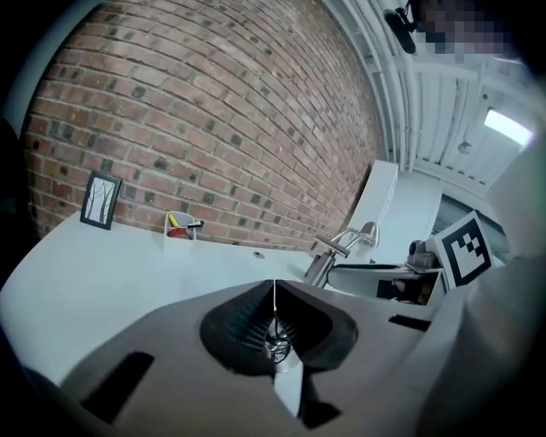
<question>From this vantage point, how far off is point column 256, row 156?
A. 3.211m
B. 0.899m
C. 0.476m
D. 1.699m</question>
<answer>C</answer>
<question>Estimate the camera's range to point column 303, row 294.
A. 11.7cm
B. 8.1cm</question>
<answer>B</answer>
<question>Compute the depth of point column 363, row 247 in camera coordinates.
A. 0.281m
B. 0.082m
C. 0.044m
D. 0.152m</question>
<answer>A</answer>
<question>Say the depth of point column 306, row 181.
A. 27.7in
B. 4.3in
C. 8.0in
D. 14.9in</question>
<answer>A</answer>
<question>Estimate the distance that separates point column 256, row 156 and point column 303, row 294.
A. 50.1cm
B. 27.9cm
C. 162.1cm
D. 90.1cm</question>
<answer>A</answer>
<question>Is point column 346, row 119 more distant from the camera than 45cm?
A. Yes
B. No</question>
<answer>A</answer>
